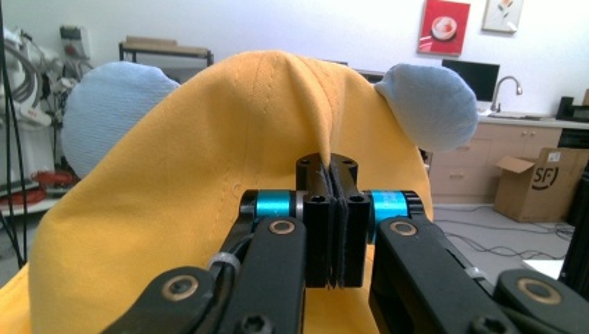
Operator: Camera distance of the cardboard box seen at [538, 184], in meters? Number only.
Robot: 2.54
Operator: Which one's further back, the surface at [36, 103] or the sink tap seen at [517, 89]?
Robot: sink tap seen at [517, 89]
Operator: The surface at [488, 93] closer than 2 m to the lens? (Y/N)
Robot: N
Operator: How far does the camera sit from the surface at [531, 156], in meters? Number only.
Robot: 2.96
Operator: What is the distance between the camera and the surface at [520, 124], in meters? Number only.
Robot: 2.86
